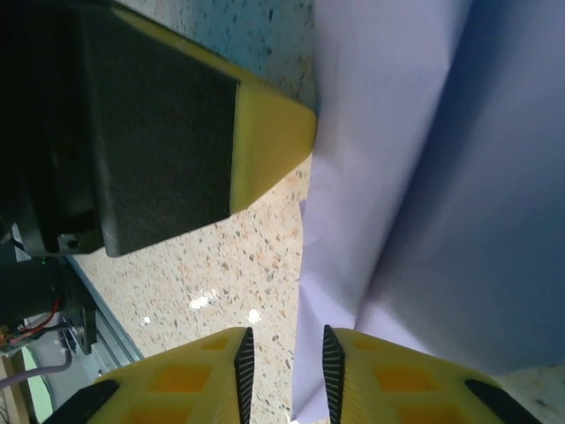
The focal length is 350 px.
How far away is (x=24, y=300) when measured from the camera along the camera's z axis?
34.9 centimetres

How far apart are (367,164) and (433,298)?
0.138 feet

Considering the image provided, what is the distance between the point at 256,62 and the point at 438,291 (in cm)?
10.1

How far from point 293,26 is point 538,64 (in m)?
0.073

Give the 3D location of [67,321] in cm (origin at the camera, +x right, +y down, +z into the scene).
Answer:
(-24.5, 12.0, 38.7)

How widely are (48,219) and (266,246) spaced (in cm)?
7.7

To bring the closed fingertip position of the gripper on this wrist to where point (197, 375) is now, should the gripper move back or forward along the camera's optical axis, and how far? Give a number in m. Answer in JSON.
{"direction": "back", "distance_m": 0.025}

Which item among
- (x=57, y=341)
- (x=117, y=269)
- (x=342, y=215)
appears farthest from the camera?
(x=57, y=341)

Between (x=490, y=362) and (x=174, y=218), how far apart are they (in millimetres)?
90

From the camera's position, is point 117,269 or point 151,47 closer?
point 151,47

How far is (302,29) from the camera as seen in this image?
4.41 inches

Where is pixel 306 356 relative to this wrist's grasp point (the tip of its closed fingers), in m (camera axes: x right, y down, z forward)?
(0.008, 0.021, 0.043)

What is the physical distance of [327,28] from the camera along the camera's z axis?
0.104 metres

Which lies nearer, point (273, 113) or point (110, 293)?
point (273, 113)

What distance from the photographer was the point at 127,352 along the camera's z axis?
0.947 feet

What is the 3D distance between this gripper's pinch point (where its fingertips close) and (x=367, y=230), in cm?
4.1

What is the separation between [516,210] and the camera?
79 mm

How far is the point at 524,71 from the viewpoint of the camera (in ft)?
0.242

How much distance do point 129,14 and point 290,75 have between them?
2.26 inches

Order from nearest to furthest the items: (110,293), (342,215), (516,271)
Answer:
(516,271), (342,215), (110,293)

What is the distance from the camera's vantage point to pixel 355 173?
0.105 m

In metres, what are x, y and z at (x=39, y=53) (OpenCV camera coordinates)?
(-0.050, -0.033, 0.069)

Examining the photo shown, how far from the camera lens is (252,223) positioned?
0.480 feet

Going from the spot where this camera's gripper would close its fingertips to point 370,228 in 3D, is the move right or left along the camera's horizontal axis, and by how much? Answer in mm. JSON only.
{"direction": "right", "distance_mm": 25}

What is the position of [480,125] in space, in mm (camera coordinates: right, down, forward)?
(47, -21, 81)

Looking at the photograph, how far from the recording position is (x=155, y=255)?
218 millimetres

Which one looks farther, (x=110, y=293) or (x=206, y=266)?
(x=110, y=293)
